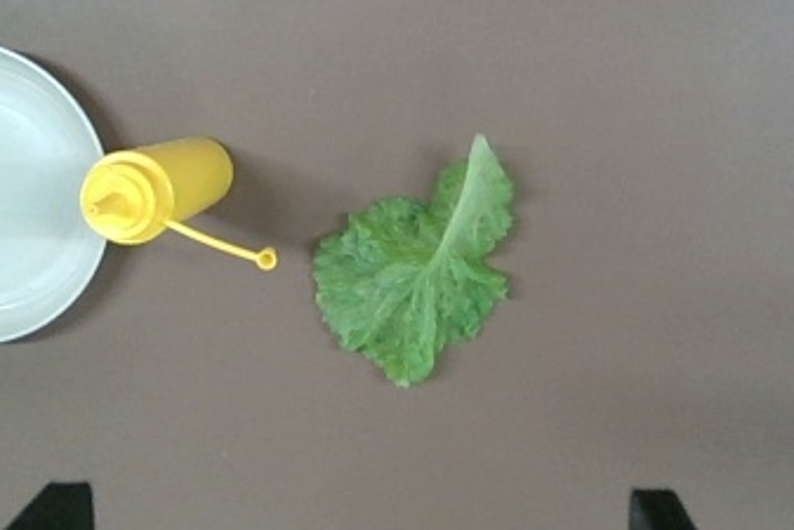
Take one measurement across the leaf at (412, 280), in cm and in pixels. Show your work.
Actual size ≈ 13.9 cm
Edge pixels: (333, 331), (511, 219)
Size in pixels = √((511 - 333)² + (331 - 219)²) = 210 px
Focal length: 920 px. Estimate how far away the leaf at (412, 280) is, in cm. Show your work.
Depth = focal length × actual size / size in pixels = 920 × 13.9 / 210 = 60.9 cm
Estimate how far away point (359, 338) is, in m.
0.602
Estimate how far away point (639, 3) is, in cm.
58.1
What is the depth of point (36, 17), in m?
0.590
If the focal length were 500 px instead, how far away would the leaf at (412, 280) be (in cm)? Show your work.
Depth = focal length × actual size / size in pixels = 500 × 13.9 / 210 = 33.1 cm
